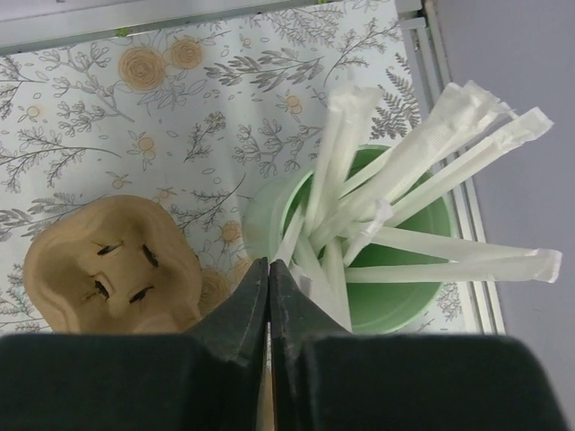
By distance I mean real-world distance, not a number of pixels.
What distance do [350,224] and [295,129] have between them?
0.185 m

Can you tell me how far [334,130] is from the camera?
17.1cm

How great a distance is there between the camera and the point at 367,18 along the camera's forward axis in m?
0.384

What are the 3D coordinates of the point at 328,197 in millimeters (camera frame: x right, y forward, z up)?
(21, 200, 9)

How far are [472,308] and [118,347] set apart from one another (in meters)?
0.444

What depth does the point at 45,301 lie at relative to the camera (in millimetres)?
252

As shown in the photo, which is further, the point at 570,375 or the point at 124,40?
the point at 570,375

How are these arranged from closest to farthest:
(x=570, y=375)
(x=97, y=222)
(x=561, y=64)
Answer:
(x=97, y=222)
(x=561, y=64)
(x=570, y=375)

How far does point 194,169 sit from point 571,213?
332mm

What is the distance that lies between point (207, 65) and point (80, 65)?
107 mm

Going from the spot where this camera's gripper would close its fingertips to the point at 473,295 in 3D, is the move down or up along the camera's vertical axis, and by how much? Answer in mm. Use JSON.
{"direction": "down", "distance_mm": 66}

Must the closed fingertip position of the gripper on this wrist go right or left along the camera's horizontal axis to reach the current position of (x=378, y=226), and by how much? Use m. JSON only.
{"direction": "right", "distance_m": 0.052}

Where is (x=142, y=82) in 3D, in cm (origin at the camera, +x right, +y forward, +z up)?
(-12.7, 33.5, 11.7)

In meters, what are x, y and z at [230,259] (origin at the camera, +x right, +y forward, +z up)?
(-0.052, 0.352, -0.040)

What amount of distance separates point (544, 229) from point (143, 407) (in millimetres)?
428

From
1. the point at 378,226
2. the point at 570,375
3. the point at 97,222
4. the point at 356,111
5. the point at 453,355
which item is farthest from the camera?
the point at 570,375

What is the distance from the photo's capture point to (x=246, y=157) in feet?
1.167

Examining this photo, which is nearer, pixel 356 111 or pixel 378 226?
pixel 356 111

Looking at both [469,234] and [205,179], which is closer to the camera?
[205,179]

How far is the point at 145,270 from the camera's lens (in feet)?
0.993

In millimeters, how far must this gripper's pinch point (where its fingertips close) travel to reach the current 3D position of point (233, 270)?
210

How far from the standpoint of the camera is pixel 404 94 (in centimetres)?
39.3

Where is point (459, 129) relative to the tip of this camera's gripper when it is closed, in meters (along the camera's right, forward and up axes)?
(0.078, 0.015, 0.056)

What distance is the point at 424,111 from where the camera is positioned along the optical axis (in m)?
0.409

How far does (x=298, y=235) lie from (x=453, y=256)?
2.98 inches

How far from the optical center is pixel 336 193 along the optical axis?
198 mm

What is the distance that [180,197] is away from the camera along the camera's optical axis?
342 mm
